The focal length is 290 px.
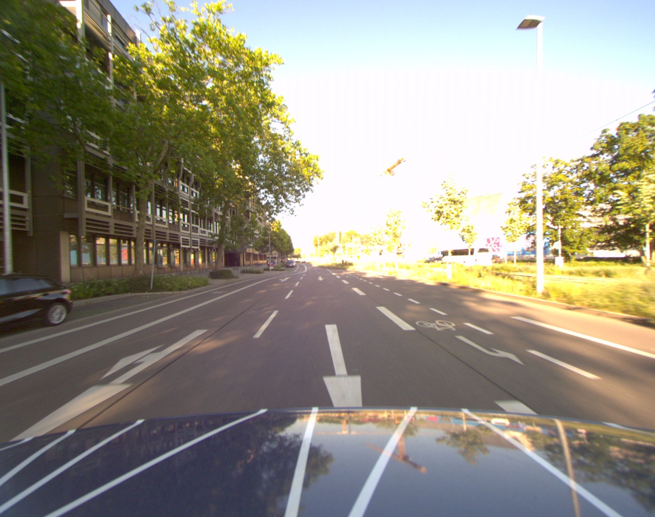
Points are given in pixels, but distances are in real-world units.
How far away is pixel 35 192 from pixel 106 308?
10586 mm

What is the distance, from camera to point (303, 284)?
1908 cm

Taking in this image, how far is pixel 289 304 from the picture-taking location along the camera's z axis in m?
11.0

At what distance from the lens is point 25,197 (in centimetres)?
1531

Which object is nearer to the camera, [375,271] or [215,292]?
[215,292]

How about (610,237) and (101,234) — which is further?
(610,237)

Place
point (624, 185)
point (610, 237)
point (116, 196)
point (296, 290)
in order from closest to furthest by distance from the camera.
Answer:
point (296, 290) → point (116, 196) → point (624, 185) → point (610, 237)

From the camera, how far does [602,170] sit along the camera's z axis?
36368mm

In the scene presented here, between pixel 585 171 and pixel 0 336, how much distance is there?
49.4m

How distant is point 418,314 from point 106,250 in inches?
848

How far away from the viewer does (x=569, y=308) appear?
7.80 metres

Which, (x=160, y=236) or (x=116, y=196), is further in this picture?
(x=160, y=236)

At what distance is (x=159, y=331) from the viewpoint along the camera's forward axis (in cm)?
721

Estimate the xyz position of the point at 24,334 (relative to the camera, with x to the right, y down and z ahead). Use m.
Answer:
(-7.77, 1.94, 7.07)

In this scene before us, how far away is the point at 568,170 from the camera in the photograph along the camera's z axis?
130 ft

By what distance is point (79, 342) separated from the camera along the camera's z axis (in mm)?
6386

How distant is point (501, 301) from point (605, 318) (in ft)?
10.2

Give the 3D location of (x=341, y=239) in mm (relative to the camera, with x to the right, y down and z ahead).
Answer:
(2256, -3294, 52089)

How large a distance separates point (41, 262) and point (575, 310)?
23.7 meters

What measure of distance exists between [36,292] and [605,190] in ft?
154

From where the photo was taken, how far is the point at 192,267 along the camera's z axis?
33.7 meters

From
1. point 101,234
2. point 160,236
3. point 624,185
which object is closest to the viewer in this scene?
point 101,234

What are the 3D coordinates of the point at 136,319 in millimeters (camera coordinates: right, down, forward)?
(-6091, 1925, 8957)
